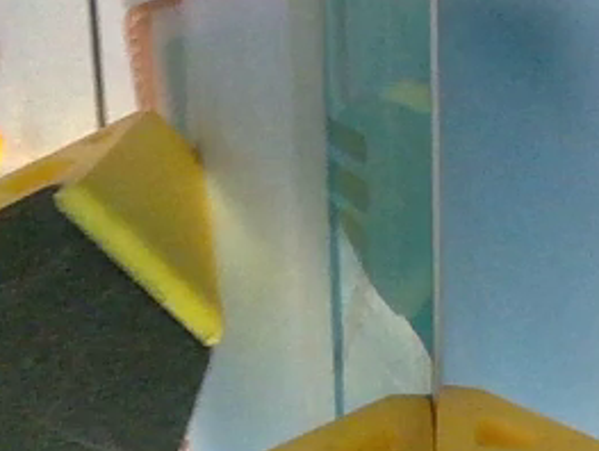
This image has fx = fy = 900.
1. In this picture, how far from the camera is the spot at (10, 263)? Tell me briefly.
12.2cm or so.
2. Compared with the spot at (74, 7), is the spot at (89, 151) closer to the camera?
Yes
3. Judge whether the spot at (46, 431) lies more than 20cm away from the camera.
No
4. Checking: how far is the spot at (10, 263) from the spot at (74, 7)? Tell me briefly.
About 10.5cm apart.
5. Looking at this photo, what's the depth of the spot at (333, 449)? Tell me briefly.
Maybe 8.0cm.
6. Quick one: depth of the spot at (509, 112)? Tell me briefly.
Roughly 11.1cm.
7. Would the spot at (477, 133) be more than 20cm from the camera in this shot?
No
